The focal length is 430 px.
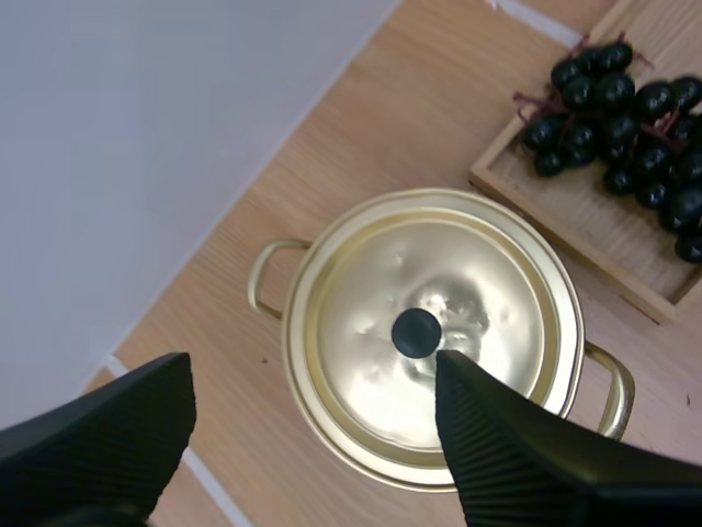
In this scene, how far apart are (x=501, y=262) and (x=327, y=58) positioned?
0.660 ft

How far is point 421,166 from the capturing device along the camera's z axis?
0.939ft

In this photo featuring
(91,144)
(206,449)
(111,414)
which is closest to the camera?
(111,414)

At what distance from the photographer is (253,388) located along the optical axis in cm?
29.9

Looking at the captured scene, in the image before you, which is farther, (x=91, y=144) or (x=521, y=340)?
(x=91, y=144)

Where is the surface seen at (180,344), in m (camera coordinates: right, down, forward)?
(-0.131, 0.060, 0.313)

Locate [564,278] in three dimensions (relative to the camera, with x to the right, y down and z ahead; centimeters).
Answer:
(9.4, 0.7, 19.4)

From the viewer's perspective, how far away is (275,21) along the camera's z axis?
0.302 meters

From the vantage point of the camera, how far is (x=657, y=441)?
0.246 meters

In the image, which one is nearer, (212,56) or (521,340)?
(521,340)

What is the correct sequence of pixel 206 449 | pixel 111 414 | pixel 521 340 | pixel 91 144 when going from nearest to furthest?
pixel 111 414
pixel 521 340
pixel 91 144
pixel 206 449

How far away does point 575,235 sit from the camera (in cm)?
25.0

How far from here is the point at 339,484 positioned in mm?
282

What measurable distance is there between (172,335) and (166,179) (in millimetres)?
116

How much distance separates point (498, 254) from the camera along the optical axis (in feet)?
0.666

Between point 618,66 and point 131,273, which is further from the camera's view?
point 131,273

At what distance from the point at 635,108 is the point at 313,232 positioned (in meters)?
0.203

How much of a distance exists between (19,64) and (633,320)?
0.345m

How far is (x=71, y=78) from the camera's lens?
21.1 cm

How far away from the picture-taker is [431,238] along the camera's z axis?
0.210m

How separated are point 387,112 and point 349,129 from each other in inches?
1.13

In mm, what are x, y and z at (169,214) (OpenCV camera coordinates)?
(-142, -36, 319)

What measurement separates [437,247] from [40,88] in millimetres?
205
